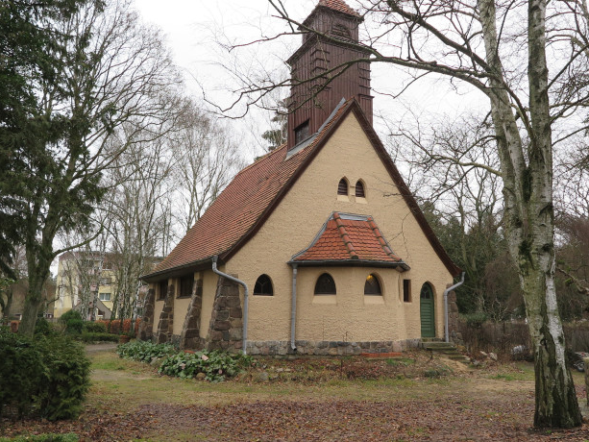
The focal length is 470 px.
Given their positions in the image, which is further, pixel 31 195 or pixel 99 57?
pixel 99 57

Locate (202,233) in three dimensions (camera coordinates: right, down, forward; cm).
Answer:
(-360, 51, 1841)

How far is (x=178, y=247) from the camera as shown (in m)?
20.2

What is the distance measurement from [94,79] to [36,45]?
5.73 meters

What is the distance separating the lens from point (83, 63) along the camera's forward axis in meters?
12.7

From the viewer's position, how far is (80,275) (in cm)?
3458

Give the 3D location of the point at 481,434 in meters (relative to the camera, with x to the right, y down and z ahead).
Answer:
(2.56, 2.92, 6.26)

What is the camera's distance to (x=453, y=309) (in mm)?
16437

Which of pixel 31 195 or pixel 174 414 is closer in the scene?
pixel 174 414

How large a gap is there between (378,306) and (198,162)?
690 inches

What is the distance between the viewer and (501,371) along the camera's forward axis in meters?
14.0

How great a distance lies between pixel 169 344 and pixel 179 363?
13.2 ft

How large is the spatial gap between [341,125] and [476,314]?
1203 centimetres

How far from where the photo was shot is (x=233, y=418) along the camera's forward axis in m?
7.52

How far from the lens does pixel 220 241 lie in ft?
48.9

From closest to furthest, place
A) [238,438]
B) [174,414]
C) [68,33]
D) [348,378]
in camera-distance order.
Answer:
[238,438] < [174,414] < [348,378] < [68,33]

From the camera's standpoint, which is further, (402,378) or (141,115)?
(141,115)

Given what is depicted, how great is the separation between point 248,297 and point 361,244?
3.69m

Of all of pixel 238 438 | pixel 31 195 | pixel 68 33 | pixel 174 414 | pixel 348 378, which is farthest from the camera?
pixel 68 33

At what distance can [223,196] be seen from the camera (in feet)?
67.4

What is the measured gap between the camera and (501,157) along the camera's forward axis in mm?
7323

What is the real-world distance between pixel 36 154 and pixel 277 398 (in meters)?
6.97

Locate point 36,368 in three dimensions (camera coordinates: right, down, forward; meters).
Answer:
(-3.66, 2.10, 6.79)
